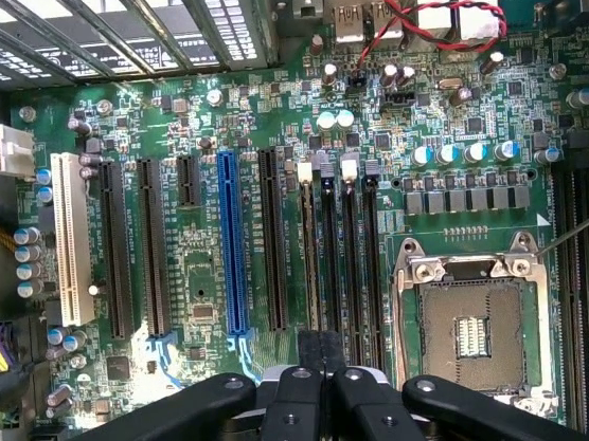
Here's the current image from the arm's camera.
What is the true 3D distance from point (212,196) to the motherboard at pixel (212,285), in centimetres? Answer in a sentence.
I get 4.6 cm.

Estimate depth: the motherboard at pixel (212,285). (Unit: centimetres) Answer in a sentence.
It's about 21.6 cm away.

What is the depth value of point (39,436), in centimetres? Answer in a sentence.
I'd estimate 21.2 cm.

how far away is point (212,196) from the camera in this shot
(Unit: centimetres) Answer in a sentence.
I'd say 21.6 cm.

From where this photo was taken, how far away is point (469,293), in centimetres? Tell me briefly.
About 20.9 cm.

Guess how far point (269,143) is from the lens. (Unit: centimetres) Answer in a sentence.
Point (269,143) sits about 21.5 cm away.

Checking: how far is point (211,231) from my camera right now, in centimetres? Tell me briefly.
21.6 cm, roughly.

